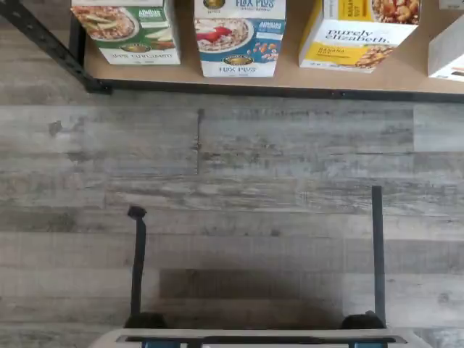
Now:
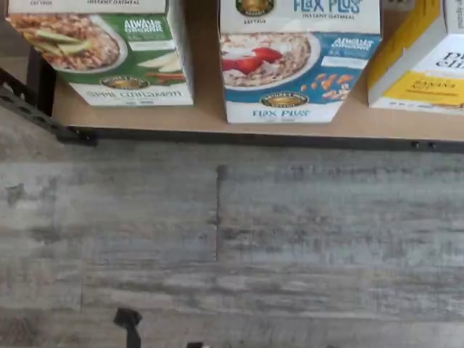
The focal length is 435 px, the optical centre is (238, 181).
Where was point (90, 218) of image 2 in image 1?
[109, 145]
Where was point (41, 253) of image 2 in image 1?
[75, 169]
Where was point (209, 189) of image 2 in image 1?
[192, 125]
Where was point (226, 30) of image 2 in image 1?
[198, 16]
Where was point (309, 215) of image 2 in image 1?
[261, 143]
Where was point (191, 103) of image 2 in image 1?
[178, 63]
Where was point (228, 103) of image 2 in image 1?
[202, 62]
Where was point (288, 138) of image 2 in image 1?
[246, 88]
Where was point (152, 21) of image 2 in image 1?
[155, 11]
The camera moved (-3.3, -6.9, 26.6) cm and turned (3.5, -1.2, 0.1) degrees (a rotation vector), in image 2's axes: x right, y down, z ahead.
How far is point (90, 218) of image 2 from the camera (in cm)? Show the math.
Same point in image 1: (109, 145)
Lens distortion: small
Without the rotation = (109, 145) rotated by (-3.5, 1.2, -0.1) degrees = (119, 172)
Disparity in y = 172 - 218 = -46 px
Pixels from centre = 172 - 181 = -9 px
Depth = (focal length * move down - pixels from centre * move ahead) / disparity = (435 * (-6.9) - (-9) * 26.6) / (-46) = (-3001.5 - (-239.4)) / (-46) = -2762.1 / (-46) = 60.0 cm
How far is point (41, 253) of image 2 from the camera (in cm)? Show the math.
Same point in image 1: (75, 169)
Lens distortion: small
Without the rotation = (75, 169) rotated by (-3.5, 1.2, -0.1) degrees = (85, 196)
Disparity in y = 196 - 253 = -57 px
Pixels from centre = 196 - 181 = 15 px
Depth = (focal length * move down - pixels from centre * move ahead) / disparity = (435 * (-6.9) - 15 * 26.6) / (-57) = (-3001.5 - 399) / (-57) = -3400.5 / (-57) = 59.7 cm
